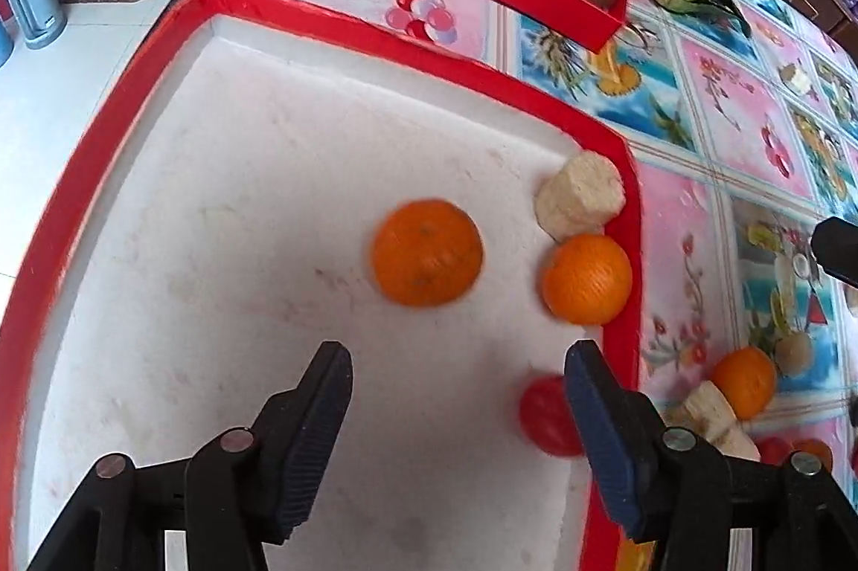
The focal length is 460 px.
**Pushed sideways the short way to the frame's border, which border does the pale corn-like chunk hit, left or right?**
right

**To centre the pale corn-like chunk in a zoomed-in view, which direction should the image itself be dragged, right or left?**
left

